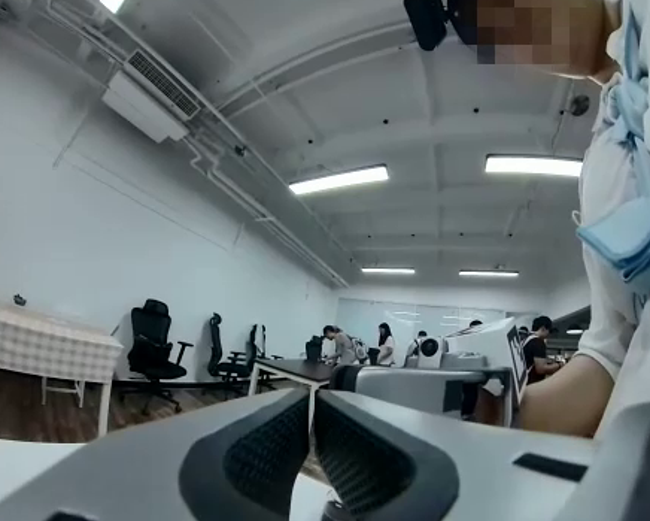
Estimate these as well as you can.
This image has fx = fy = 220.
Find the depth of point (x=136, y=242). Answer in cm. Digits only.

205.8

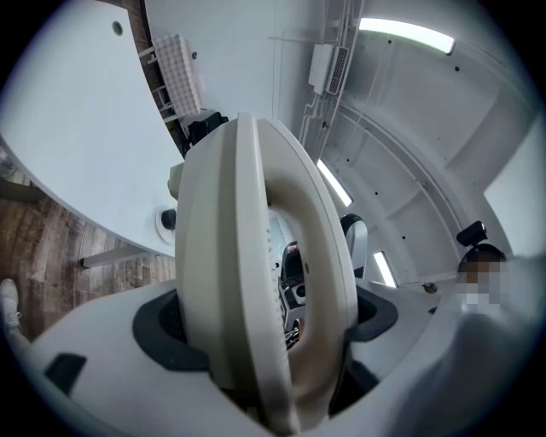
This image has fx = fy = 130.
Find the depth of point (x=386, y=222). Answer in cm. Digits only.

209.1

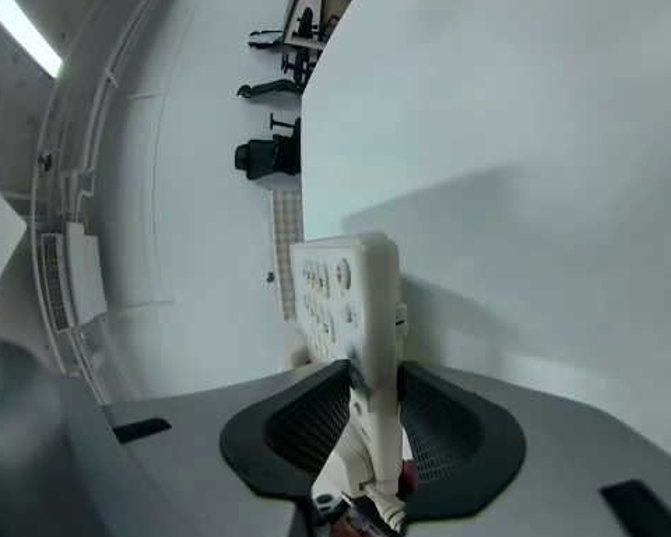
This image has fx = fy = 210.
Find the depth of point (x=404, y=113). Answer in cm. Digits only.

14.1

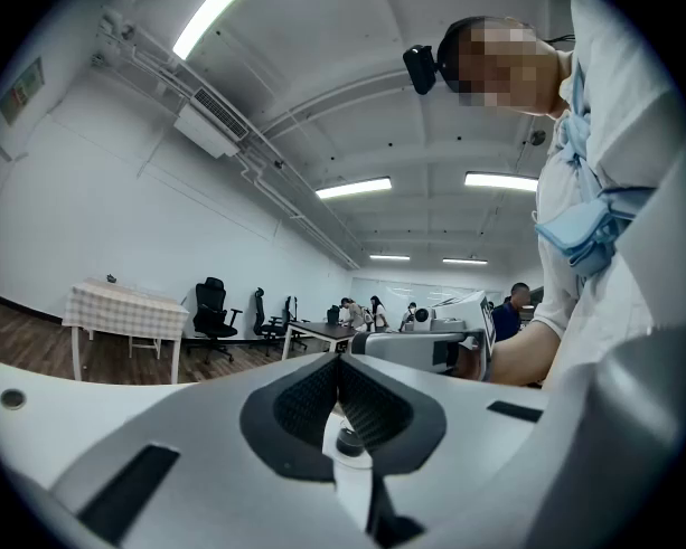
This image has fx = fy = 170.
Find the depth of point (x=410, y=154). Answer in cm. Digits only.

219.9

